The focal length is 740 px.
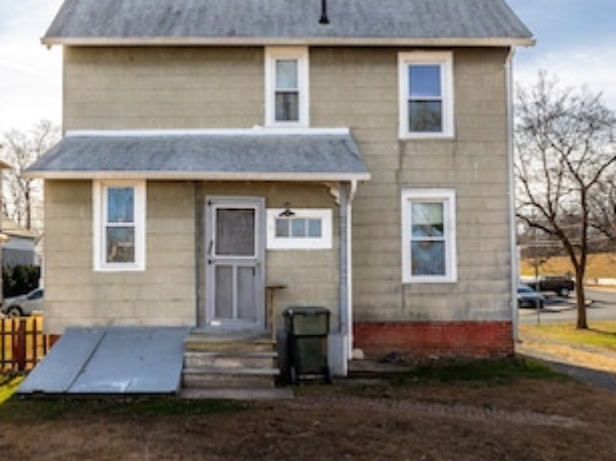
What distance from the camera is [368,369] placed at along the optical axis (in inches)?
495

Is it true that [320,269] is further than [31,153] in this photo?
No

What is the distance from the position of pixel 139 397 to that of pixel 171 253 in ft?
9.72

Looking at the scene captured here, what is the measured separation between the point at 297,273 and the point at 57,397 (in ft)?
14.3

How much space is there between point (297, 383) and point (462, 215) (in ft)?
15.2

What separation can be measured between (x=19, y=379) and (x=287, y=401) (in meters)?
4.55

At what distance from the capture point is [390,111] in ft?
45.4

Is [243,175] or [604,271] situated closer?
[243,175]

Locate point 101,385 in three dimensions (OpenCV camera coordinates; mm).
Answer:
(-2844, 2122, 10173)

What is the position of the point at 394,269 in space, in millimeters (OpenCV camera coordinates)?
(1540, 688, 13690)

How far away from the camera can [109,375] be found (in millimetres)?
10484

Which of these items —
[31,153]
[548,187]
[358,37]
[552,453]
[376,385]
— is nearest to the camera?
[552,453]

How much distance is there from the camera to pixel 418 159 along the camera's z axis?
13827 millimetres

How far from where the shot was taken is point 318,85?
45.1 feet

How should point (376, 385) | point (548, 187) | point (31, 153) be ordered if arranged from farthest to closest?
point (31, 153), point (548, 187), point (376, 385)

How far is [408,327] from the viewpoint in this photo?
13.7 metres

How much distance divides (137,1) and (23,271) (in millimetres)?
22841

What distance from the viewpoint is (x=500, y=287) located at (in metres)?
13.9

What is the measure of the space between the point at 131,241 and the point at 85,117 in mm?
2649

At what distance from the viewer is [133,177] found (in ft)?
38.9

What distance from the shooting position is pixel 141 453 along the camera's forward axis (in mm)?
7324

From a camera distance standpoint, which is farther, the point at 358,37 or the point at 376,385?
the point at 358,37

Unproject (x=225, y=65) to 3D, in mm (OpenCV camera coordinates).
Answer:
(-1534, -3078, 13532)
